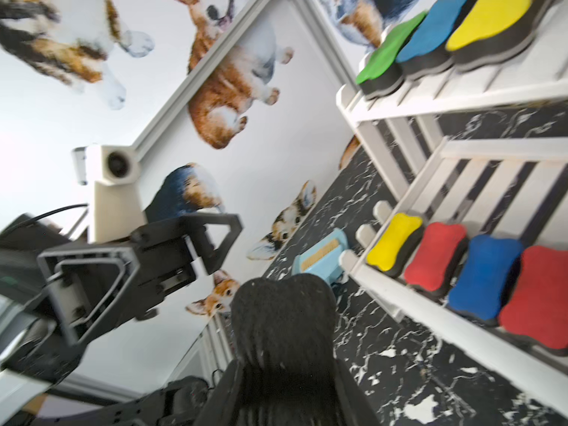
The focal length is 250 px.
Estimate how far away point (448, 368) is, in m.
0.320
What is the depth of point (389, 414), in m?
0.334
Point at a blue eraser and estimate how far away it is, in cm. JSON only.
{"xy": [476, 294], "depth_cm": 20.7}
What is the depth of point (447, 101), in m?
0.173
